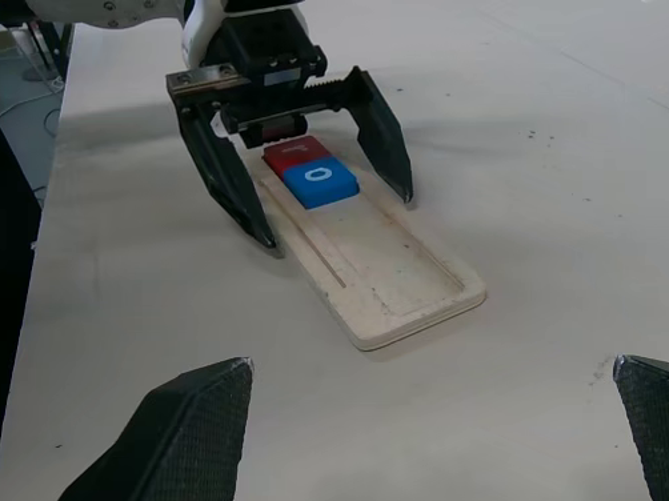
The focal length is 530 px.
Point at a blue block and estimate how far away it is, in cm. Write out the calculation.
Location: (317, 183)
Endpoints: (292, 191), (350, 172)
Span in the image = √((350 − 292)² + (191 − 172)²) = 61 px
Real span ≈ 3.1 cm
Depth = focal length × real span / span in the image = 530 × 3.1 / 61 = 26.9 cm
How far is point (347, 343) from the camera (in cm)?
19.4
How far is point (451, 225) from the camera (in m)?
0.242
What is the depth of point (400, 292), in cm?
21.0
